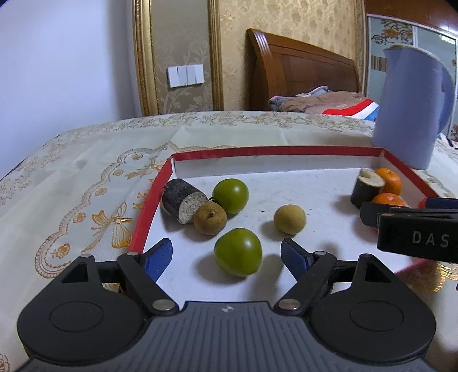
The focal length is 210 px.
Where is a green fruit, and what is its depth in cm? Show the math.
Location: (237, 251)
Edges: (217, 264), (260, 242)
Apparent span = √((260 − 217)² + (264 − 242)²) = 48 px
Real span ≈ 3.3 cm
Distance = focal length × real span ÷ apparent span = 210 × 3.3 ÷ 48 = 14.4 cm
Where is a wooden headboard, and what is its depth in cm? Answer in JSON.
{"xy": [290, 67], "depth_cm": 114.2}
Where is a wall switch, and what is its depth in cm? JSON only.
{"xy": [199, 67], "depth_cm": 84.2}
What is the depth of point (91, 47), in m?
0.572
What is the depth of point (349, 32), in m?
1.681
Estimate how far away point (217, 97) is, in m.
0.976
